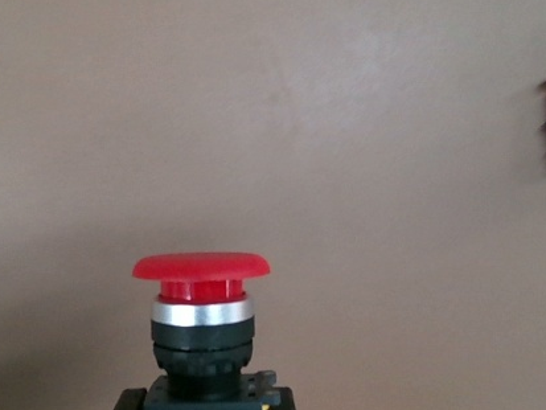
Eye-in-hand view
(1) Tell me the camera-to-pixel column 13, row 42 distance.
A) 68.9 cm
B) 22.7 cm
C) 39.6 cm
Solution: C) 39.6 cm
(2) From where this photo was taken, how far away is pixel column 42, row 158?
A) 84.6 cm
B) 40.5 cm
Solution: B) 40.5 cm
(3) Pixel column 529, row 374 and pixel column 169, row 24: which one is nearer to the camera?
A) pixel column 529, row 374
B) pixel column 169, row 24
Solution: B) pixel column 169, row 24
